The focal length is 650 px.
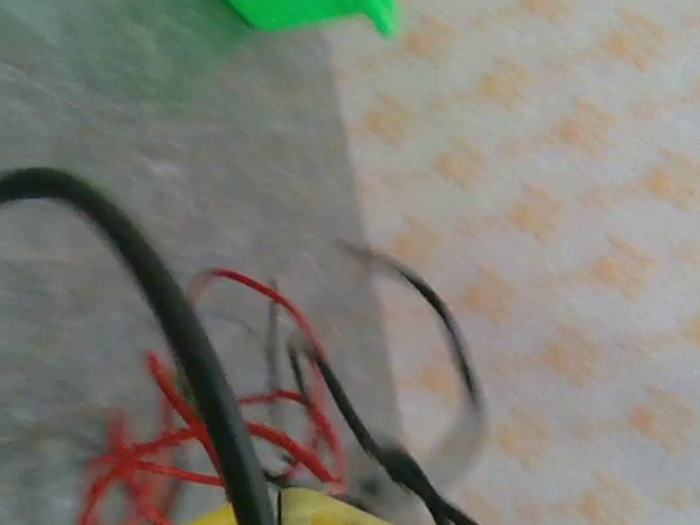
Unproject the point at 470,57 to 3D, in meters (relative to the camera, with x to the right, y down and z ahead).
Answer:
(0.126, -0.216, 0.708)

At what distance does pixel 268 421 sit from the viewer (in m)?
0.357

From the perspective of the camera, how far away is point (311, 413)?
1.365ft

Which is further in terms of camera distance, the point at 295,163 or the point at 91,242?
the point at 295,163

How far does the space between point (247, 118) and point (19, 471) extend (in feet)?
0.959

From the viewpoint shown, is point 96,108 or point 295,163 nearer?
point 96,108

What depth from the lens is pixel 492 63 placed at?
2.297 feet

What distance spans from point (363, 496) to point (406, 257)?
0.962 feet

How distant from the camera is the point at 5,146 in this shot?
8.46 inches

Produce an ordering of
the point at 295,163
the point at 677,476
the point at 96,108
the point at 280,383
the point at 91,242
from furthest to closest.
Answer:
the point at 677,476, the point at 295,163, the point at 280,383, the point at 96,108, the point at 91,242

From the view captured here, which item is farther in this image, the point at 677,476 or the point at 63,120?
the point at 677,476

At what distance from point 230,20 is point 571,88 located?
14.89 inches

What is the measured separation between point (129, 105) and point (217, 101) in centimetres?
9.9

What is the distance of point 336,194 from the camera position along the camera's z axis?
58.9 centimetres

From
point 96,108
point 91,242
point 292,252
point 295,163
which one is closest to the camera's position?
point 91,242

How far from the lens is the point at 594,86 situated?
0.667 meters

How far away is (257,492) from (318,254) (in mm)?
446

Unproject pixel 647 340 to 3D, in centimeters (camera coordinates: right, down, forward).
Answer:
(27.2, 7.2, 62.5)

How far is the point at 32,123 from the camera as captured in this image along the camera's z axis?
0.231m

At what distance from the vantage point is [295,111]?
20.79 inches

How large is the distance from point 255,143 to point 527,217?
0.339 meters

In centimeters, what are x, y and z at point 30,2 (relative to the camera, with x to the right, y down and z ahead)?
(-12.5, -10.2, 24.6)

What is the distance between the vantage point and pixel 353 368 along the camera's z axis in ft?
1.692
